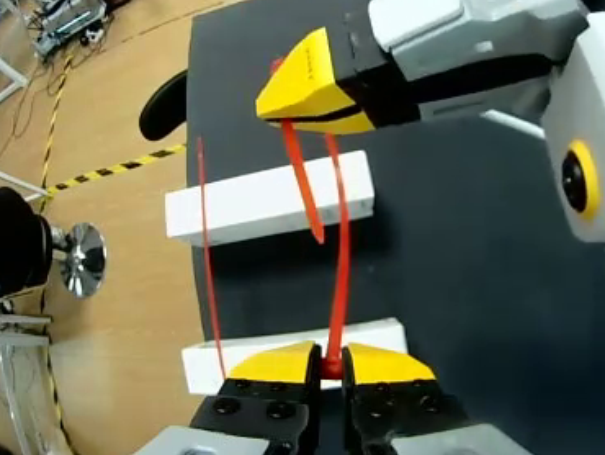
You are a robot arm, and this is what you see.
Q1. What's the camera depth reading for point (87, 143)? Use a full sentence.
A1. Point (87, 143) has a depth from the camera of 65.0 inches.

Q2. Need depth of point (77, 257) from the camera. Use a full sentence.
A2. As far as I can tell, point (77, 257) is 58.9 inches from the camera.

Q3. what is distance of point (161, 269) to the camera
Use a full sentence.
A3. The distance between the lens and point (161, 269) is 55.8 inches.

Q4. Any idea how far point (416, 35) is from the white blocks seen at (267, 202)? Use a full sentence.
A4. A string stretched from point (416, 35) to the white blocks seen at (267, 202) would measure 13.9 inches.

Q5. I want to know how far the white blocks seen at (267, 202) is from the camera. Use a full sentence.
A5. From where the picture was taken, the white blocks seen at (267, 202) are about 16.9 inches away.

